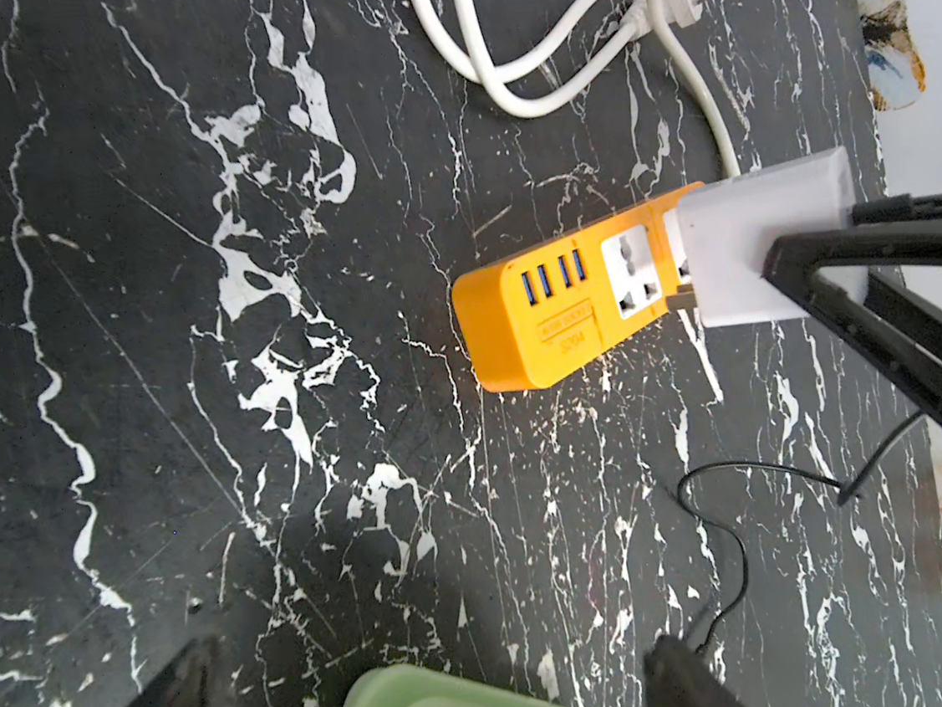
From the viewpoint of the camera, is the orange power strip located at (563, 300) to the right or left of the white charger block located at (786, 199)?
left
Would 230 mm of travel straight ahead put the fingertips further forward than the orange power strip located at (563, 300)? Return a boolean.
true
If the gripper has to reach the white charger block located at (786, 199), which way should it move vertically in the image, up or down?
up
